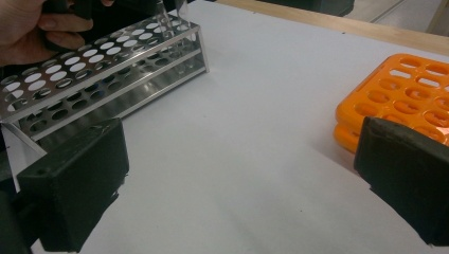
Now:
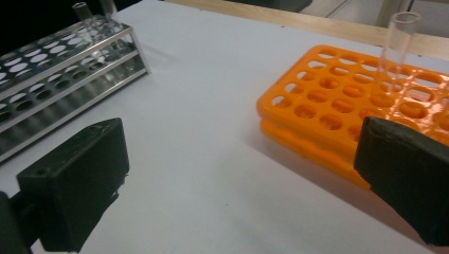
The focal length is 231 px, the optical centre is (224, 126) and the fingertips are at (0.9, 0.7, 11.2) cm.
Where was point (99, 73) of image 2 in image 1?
[163, 69]
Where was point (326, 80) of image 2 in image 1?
[415, 91]
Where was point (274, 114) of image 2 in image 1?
[356, 121]
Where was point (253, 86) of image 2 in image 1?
[317, 91]
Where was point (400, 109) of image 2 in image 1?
out of view
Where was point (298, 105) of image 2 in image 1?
[384, 114]
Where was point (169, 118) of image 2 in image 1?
[232, 117]
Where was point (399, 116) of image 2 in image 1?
out of view
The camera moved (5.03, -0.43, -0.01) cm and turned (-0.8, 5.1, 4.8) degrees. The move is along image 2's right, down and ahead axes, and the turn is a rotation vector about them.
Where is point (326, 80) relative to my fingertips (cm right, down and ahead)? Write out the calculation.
Same point in image 1: (415, 91)
Lens distortion: small
Without the rotation = (415, 91) rotated by (0.8, -5.1, -4.8) degrees = (380, 76)
Disparity in x = 380 - 326 = 54 px
Pixels from centre = 380 - 224 = 156 px
Depth = (focal length * move right - pixels from centre * move ahead) / disparity = (231 * 5.03 - 156 * (-0.01)) / 54 = (1161.93 - (-1.56)) / 54 = 1163.49 / 54 = 21.5 cm
Right of the camera = (x - centre x) * depth / focal length = (326 - 224) * 21.5 / 231 = 9.5 cm
Down from the camera = (y - centre y) * depth / focal length = (80 - 126) * 21.5 / 231 = -4.3 cm
From the fingertips = (right, down, depth) - fingertips = (9.5, -4.3, 21.5) - (0.9, 0.7, 11.2) = (8.6, -5.0, 10.3) cm
Between the fingers? no
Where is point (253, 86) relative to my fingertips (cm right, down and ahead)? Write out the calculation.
Same point in image 1: (317, 91)
Lens distortion: small
Without the rotation = (317, 91) rotated by (0.8, -5.1, -4.8) degrees = (291, 82)
Disparity in x = 291 - 253 = 38 px
Pixels from centre = 291 - 224 = 67 px
Depth = (focal length * move right - pixels from centre * move ahead) / disparity = (231 * 5.03 - 67 * (-0.01)) / 38 = (1161.93 - (-0.67)) / 38 = 1162.6 / 38 = 30.6 cm
Right of the camera = (x - centre x) * depth / focal length = (253 - 224) * 30.6 / 231 = 3.8 cm
Down from the camera = (y - centre y) * depth / focal length = (86 - 126) * 30.6 / 231 = -5.3 cm
From the fingertips = (right, down, depth) - fingertips = (3.8, -5.3, 30.6) - (0.9, 0.7, 11.2) = (2.9, -6.0, 19.4) cm
Between the fingers? no
